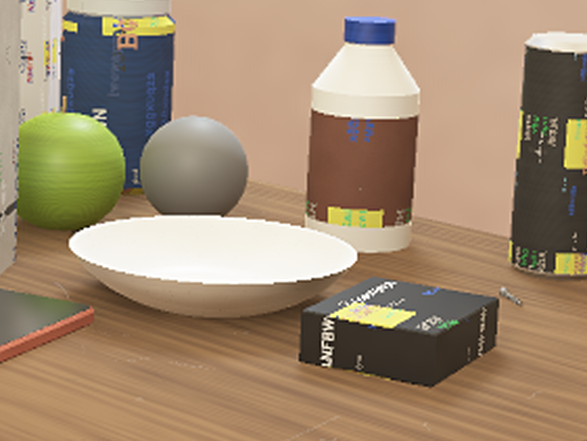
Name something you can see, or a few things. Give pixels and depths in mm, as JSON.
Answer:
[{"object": "can", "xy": [565, 155], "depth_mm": 1087}, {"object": "jar", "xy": [120, 63], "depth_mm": 1243}]

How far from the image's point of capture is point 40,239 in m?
1.136

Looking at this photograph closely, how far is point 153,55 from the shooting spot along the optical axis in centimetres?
125.1

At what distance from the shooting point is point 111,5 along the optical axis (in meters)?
1.237

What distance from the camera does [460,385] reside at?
2.949ft

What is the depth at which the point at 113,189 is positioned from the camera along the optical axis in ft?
3.753

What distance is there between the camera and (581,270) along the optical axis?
1103 mm

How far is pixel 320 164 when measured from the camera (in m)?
1.149
